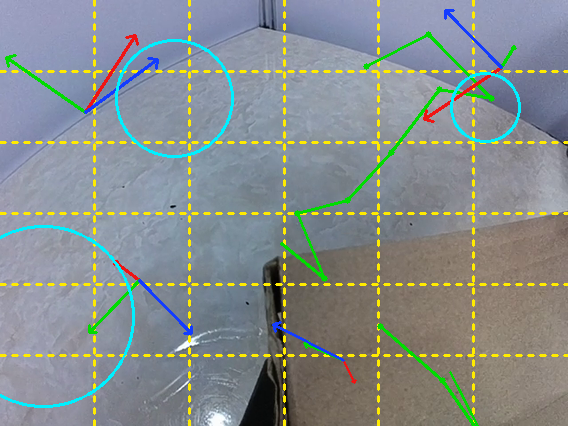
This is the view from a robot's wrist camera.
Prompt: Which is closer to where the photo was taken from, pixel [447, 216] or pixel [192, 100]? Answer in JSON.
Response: {"value": "pixel [447, 216]"}

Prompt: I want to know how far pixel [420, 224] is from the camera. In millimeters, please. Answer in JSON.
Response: {"value_mm": 279}

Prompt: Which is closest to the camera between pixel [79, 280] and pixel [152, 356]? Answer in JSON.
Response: {"value": "pixel [152, 356]"}

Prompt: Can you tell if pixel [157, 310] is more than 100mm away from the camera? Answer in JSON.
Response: {"value": true}

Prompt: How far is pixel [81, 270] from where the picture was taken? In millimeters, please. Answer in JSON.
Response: {"value_mm": 253}

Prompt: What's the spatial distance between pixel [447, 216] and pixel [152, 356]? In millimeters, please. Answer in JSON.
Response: {"value_mm": 293}

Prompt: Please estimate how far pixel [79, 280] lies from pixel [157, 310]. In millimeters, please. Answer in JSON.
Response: {"value_mm": 92}

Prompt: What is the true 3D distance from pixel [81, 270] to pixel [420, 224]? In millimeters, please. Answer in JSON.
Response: {"value_mm": 327}

